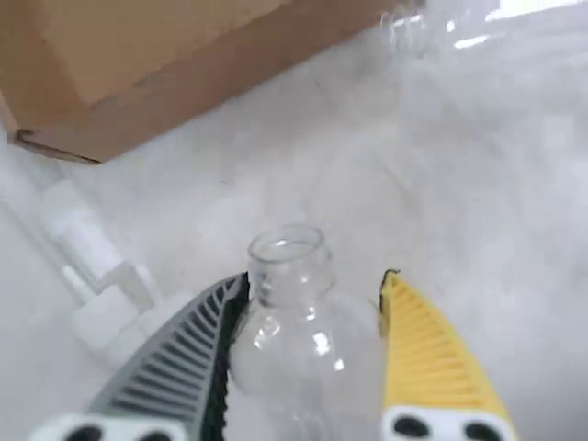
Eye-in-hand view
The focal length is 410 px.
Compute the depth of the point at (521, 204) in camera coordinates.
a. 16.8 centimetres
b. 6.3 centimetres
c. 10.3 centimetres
a
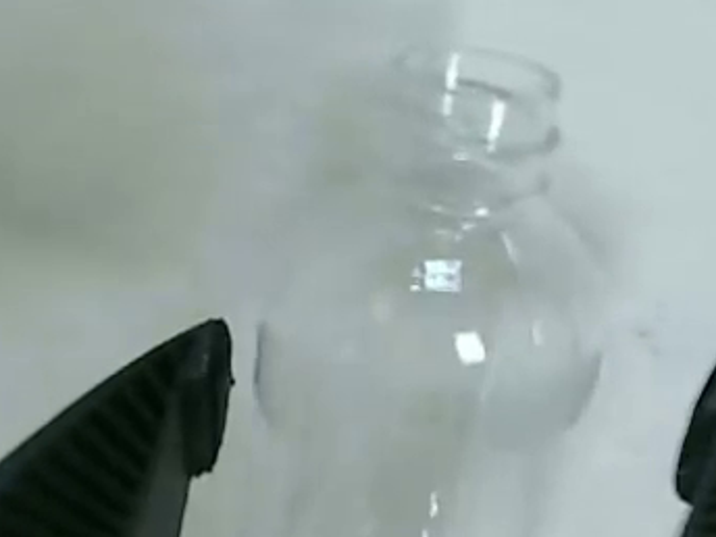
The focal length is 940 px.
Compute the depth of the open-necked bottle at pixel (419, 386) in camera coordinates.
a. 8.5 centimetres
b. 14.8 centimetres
b
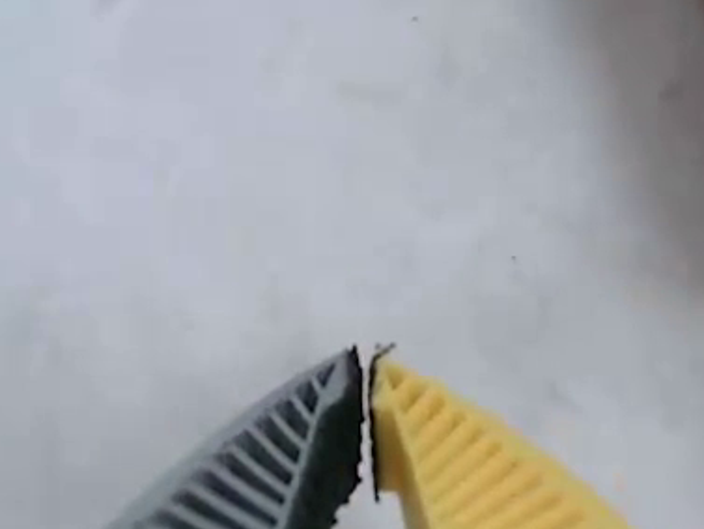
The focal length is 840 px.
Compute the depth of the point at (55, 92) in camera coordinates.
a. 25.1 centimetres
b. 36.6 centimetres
a
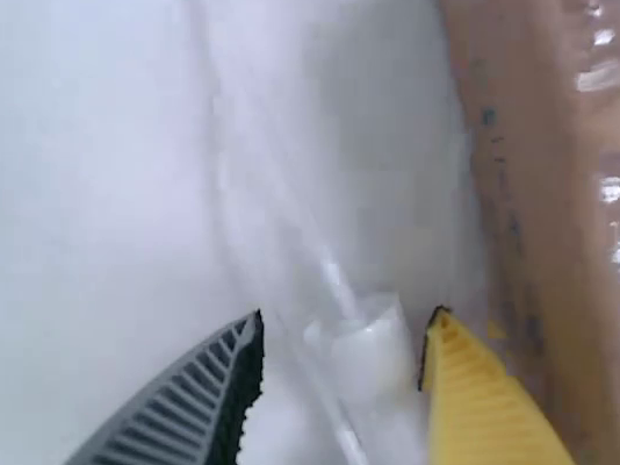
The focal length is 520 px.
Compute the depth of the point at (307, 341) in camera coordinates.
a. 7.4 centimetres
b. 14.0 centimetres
b
